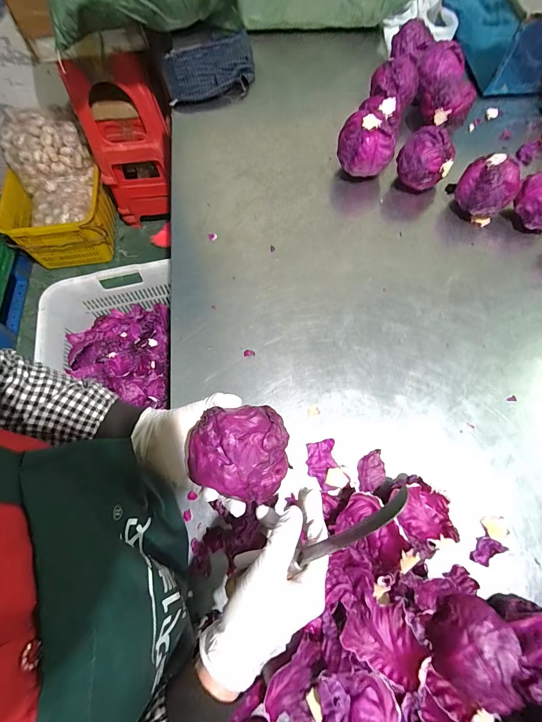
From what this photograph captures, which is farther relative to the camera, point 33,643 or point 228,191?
point 228,191

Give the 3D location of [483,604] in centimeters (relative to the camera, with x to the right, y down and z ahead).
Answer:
(24.9, 28.4, 37.0)

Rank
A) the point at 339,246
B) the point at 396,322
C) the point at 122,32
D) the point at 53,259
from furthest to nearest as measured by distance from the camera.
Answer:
the point at 53,259, the point at 122,32, the point at 339,246, the point at 396,322

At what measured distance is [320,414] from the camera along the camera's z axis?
527 millimetres

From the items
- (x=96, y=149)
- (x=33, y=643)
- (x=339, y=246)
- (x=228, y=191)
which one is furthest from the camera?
(x=96, y=149)

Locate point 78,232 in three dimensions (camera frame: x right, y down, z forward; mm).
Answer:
(-859, -573, 1412)

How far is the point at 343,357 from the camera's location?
1.871 ft

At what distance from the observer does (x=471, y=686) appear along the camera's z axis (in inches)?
13.31

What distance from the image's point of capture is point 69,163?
1.465 m

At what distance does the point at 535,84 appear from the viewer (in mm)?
798

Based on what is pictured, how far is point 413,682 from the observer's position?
1.134 feet

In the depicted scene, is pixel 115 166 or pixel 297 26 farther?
pixel 115 166

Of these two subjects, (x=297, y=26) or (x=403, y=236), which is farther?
(x=297, y=26)

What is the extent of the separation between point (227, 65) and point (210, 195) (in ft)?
1.514

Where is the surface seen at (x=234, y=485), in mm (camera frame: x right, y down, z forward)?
(-35, 118, 300)

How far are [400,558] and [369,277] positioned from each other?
0.481 m

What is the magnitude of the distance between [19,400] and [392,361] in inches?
21.03

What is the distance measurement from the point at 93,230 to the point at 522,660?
178.1 cm

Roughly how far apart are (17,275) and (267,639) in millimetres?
1841

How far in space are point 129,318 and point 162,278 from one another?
0.163m

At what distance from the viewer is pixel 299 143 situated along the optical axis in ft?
2.617

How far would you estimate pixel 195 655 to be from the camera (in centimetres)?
26.5

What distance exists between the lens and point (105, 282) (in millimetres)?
947
